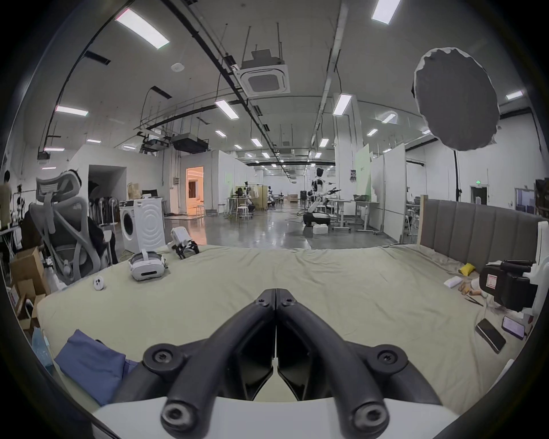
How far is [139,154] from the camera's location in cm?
507.7

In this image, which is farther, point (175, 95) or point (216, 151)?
point (216, 151)

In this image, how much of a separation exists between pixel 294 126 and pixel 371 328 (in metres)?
8.10

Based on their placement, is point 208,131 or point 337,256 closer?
point 337,256

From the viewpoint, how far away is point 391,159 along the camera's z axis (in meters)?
2.46

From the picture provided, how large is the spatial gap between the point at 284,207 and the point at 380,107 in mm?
6279

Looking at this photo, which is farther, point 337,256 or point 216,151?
point 216,151

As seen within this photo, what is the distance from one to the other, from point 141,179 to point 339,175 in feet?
26.83

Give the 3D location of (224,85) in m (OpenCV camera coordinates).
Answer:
(-1.579, -4.245, 3.764)

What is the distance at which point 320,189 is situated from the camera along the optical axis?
3928 millimetres

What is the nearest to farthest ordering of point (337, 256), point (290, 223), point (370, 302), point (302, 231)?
point (370, 302) < point (337, 256) < point (302, 231) < point (290, 223)

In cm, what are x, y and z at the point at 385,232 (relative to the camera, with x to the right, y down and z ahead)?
(233.5, 27.0, 290.3)

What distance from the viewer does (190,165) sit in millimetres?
6709

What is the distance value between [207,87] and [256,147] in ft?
12.52

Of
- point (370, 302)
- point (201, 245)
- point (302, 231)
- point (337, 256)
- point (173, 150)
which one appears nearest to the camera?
point (370, 302)

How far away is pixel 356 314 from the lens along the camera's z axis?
390 millimetres

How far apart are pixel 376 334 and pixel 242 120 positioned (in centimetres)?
761.7

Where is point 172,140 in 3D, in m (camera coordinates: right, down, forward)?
(-4.279, -3.319, 5.376)

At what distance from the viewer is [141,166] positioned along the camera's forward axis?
5266 mm

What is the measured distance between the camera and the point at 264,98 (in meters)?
5.36

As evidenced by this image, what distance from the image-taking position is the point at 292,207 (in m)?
6.90

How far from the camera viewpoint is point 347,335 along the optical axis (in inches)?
12.35

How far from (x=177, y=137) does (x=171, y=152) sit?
3.686 ft
